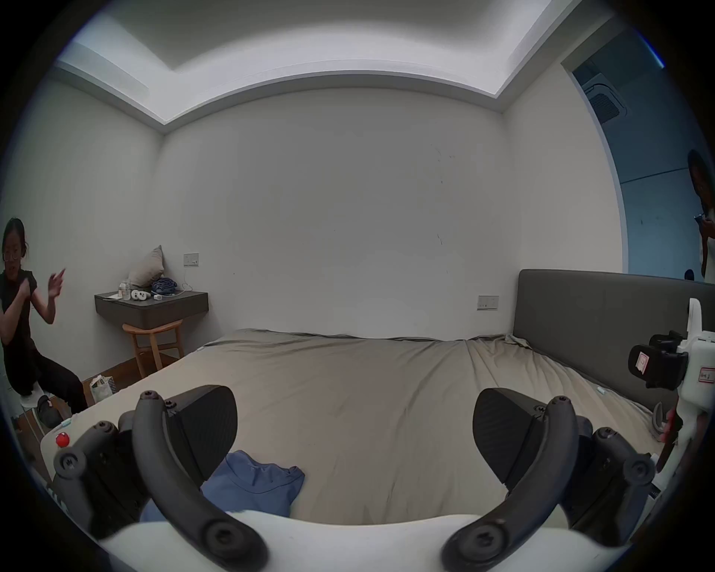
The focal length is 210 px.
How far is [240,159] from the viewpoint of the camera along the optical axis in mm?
1228

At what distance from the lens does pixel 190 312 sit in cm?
113.0

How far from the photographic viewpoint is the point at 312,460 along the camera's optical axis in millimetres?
385

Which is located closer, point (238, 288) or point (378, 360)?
point (378, 360)

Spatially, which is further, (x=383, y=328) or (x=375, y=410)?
(x=383, y=328)

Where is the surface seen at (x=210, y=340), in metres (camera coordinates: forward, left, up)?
(1.369, 1.155, -0.418)

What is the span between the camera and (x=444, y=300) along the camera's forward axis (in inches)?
51.02

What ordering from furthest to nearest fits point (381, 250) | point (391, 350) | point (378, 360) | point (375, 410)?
point (381, 250) > point (391, 350) > point (378, 360) > point (375, 410)

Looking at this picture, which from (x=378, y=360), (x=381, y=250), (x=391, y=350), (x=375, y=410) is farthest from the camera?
(x=381, y=250)

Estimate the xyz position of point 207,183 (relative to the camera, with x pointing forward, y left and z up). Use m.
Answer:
(1.247, 1.168, 0.804)

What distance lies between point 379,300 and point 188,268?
1485 millimetres

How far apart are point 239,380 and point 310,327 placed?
26.28 inches

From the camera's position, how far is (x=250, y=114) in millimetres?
1179

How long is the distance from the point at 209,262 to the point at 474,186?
6.444 feet

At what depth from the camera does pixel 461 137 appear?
1.164 metres

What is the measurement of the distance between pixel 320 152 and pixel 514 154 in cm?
147.5

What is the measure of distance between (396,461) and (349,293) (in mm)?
1002

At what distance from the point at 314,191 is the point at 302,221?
0.211 metres

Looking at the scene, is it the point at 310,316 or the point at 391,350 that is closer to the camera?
the point at 391,350

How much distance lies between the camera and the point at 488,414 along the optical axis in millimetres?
70

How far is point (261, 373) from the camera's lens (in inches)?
30.65

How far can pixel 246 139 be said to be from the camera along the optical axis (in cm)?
120.8

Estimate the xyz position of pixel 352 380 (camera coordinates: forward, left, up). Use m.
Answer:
(0.792, 0.022, -0.375)
